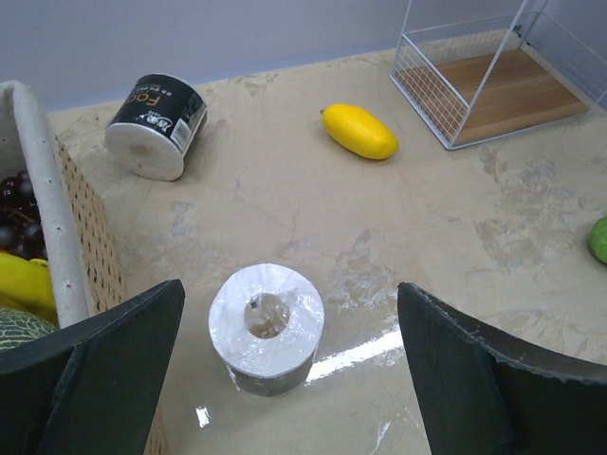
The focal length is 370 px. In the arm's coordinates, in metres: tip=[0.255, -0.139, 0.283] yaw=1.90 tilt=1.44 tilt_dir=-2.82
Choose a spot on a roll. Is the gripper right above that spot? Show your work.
Roll: at (266, 315)
Going straight down, the gripper lands at: (287, 404)
Offset right in the image ≈ -0.019 m
Offset up in the image ≈ 0.054 m
Image right, in the arm's axes = (cos(yaw), sin(yaw)) = (cos(1.90), sin(1.90)) = (-0.323, 0.946)
Image up, in the arm's axes = (-sin(yaw), cos(yaw)) = (-0.946, -0.323)
Move = offset right * image right + offset up * image up = -0.019 * (-0.323, 0.946) + 0.054 * (-0.946, -0.323) = (-0.045, -0.035) m
Goal = tip + move = (0.255, -0.139) + (-0.045, -0.035) = (0.210, -0.174) m
Length of the move = sqrt((-0.045)^2 + (-0.035)^2) = 0.057 m
Lined up (within 0.02 m)? 0.057 >= 0.02, so no
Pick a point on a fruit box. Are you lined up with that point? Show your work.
Fruit box: at (74, 246)
Going straight down, the gripper lands at: (287, 404)
Offset right in the image ≈ -0.156 m
Offset up in the image ≈ 0.078 m
Image right, in the arm's axes = (cos(yaw), sin(yaw)) = (cos(1.90), sin(1.90)) = (-0.323, 0.946)
Image up, in the arm's axes = (-sin(yaw), cos(yaw)) = (-0.946, -0.323)
Move = offset right * image right + offset up * image up = -0.156 * (-0.323, 0.946) + 0.078 * (-0.946, -0.323) = (-0.023, -0.173) m
Goal = tip + move = (0.255, -0.139) + (-0.023, -0.173) = (0.232, -0.312) m
Length of the move = sqrt((-0.023)^2 + (-0.173)^2) = 0.175 m
Lined up (within 0.02 m)? 0.175 >= 0.02, so no
